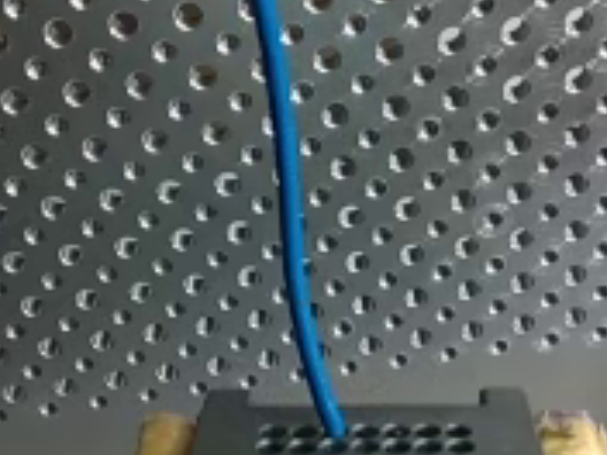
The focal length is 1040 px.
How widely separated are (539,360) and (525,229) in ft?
0.209

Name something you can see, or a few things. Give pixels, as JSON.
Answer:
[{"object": "blue cable", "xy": [284, 153]}]

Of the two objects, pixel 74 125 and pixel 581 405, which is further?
pixel 581 405

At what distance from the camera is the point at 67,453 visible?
1.393 ft

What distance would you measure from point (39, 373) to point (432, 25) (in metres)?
0.200

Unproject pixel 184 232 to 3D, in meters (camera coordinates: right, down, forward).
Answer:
(-0.042, 0.002, 0.372)

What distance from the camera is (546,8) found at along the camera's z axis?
0.328m

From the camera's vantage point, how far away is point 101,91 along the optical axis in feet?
1.108

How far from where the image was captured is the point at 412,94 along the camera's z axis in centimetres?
34.3

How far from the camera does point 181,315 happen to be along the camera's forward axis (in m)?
0.388

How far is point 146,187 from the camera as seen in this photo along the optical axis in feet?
1.173

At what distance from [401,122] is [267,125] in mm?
45

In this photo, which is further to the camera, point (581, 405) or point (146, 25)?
point (581, 405)

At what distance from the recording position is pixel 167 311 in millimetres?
387

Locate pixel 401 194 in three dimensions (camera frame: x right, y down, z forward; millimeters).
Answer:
(34, -11, 363)

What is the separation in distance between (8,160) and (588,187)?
7.81 inches

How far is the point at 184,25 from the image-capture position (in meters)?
0.329
